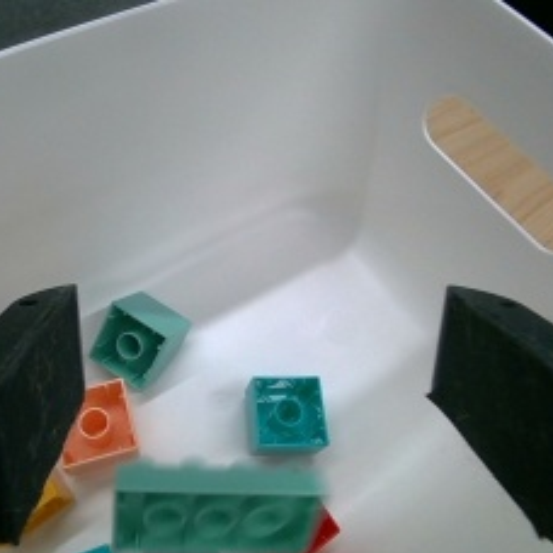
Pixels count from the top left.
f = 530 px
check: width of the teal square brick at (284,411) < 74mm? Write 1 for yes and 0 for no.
1
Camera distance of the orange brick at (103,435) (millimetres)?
213
